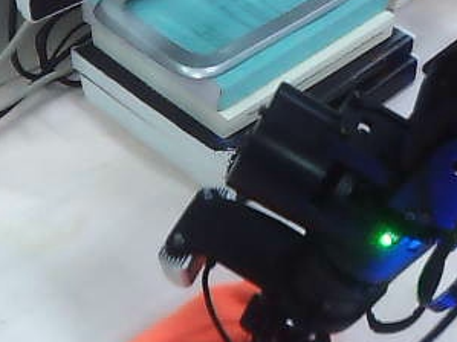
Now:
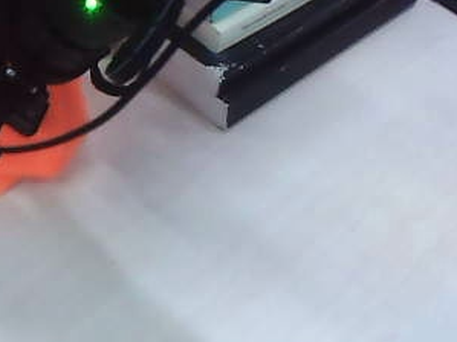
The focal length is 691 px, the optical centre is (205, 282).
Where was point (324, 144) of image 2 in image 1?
hidden
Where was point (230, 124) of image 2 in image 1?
hidden
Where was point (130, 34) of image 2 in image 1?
moved
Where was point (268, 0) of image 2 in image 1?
moved
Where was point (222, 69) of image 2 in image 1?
[228, 153]
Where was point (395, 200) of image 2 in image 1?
hidden
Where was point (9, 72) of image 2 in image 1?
moved
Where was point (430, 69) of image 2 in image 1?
hidden
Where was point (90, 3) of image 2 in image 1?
moved
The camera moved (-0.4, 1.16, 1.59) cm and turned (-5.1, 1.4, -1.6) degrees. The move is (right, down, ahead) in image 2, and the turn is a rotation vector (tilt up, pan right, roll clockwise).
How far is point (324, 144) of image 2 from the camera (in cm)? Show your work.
Same point in image 1: hidden, so can't triangulate
Depth by eye: about 60.8 cm
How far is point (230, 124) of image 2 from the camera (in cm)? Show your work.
Same point in image 1: hidden, so can't triangulate
Depth by eye: about 60.0 cm
